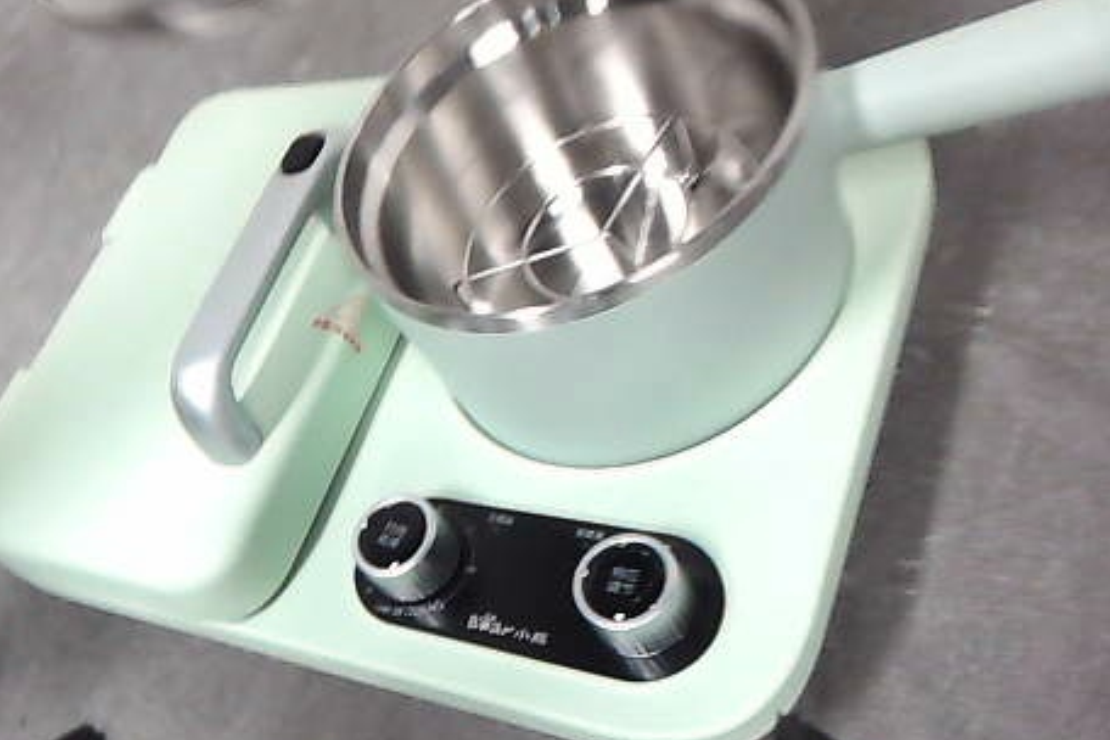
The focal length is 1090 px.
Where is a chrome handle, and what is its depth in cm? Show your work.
Position in the image: (215, 419)
Edge pixels: (204, 451), (286, 153)
Size in the image = √((286 − 204)² + (451 − 153)²) = 309 px
Real size ≈ 12.1 cm
Depth = focal length × real size / size in the image = 1090 × 12.1 / 309 = 42.7 cm
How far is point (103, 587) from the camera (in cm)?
42.9
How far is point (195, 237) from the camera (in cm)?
48.8
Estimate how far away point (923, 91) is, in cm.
32.4
